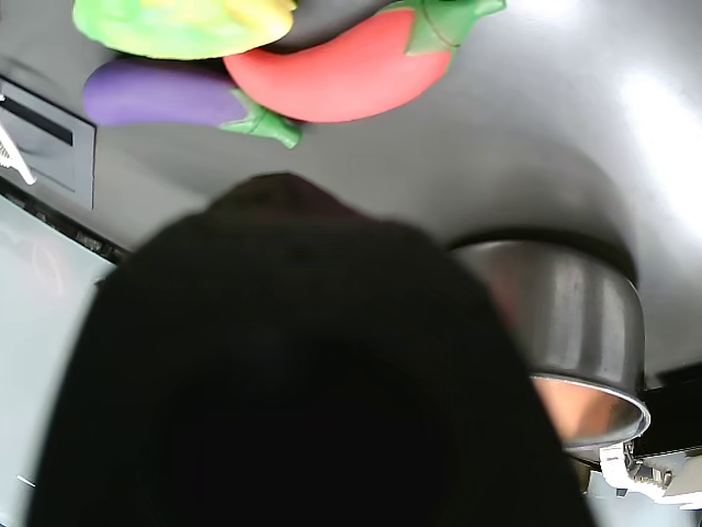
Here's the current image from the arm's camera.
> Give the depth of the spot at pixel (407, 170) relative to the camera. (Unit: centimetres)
27.0
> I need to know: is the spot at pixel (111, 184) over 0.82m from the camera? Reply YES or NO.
NO
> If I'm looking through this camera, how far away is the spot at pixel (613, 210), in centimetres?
24.3
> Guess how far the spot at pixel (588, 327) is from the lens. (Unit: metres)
0.234
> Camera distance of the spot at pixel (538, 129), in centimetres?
21.4
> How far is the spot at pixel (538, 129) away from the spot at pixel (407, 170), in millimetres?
83
